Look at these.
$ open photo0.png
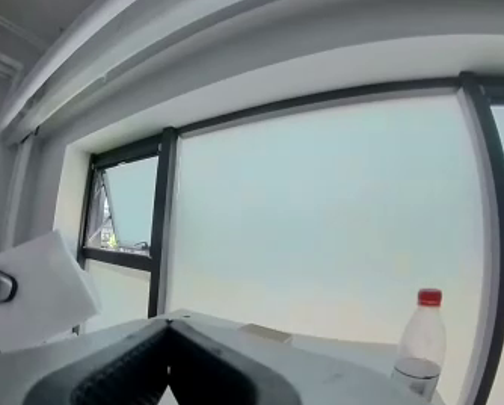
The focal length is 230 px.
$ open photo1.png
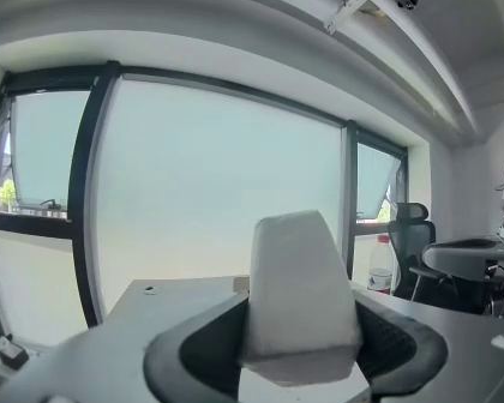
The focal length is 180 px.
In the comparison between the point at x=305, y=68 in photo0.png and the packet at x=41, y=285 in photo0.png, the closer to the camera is the packet at x=41, y=285 in photo0.png.
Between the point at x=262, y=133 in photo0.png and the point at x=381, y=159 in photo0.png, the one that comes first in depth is the point at x=381, y=159 in photo0.png.
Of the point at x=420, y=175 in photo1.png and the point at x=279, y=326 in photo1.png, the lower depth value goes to the point at x=279, y=326 in photo1.png.
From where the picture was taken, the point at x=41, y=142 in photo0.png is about 1.608m away.
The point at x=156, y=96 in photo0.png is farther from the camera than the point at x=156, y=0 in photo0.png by 0.351m.
